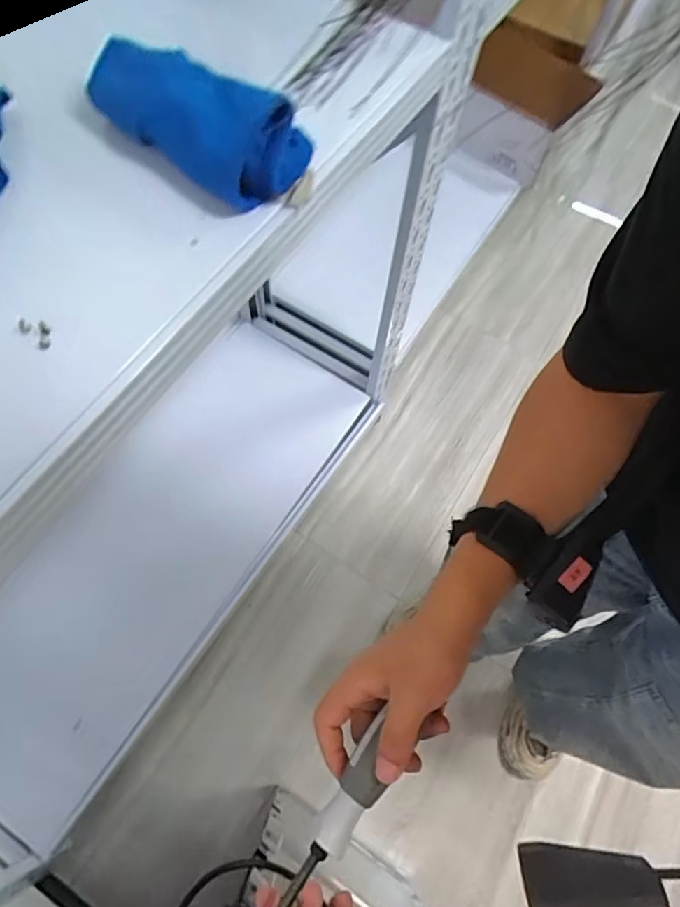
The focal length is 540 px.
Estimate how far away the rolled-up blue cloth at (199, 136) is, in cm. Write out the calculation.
Edge pixels: (105, 43), (299, 182)
True size ≈ 21.2 cm
Size in pixels = sqrt((299 - 105)^2 + (182 - 43)^2) = 239 px
Depth = focal length * true size / size in pixels = 540 * 21.2 / 239 = 47.9 cm
